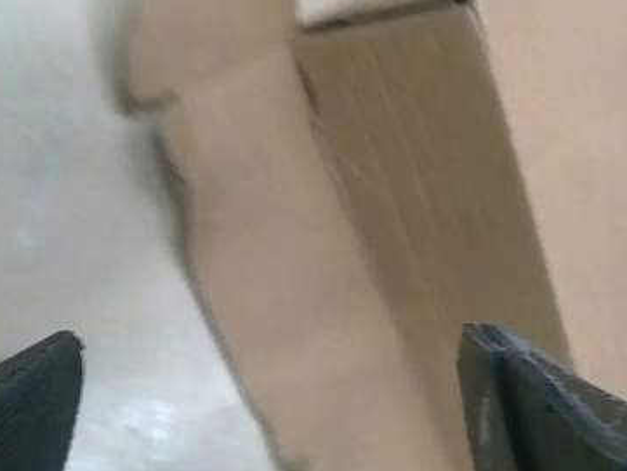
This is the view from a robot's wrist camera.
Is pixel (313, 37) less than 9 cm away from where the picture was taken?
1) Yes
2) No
2
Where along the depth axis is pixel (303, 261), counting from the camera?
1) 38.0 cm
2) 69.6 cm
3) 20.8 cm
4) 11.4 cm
3
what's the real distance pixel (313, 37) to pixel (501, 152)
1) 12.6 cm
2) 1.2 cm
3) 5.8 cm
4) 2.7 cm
3
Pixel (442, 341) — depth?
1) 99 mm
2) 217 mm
2
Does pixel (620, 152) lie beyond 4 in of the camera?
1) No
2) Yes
2
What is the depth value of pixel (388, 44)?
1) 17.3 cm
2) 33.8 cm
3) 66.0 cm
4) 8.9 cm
1
